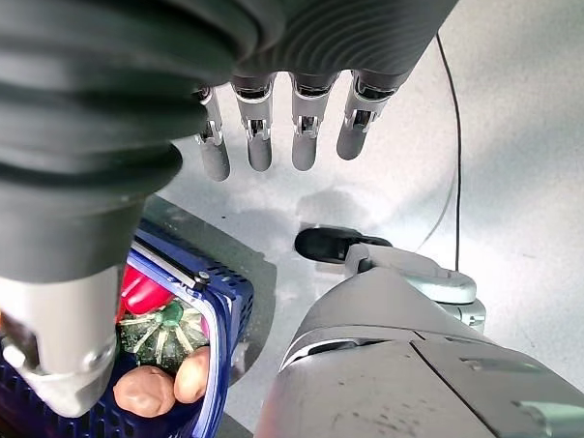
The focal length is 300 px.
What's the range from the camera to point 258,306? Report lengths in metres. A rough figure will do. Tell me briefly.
Point 258,306 sits 0.63 m from the camera.
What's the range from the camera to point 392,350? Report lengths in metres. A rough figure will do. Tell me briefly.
Point 392,350 sits 0.15 m from the camera.
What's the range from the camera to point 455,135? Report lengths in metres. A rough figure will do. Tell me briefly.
Point 455,135 sits 0.56 m from the camera.
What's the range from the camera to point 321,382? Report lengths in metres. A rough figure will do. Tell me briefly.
Point 321,382 sits 0.13 m from the camera.
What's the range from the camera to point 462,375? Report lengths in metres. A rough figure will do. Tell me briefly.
Point 462,375 sits 0.12 m from the camera.
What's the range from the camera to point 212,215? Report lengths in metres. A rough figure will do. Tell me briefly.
Point 212,215 sits 0.63 m from the camera.
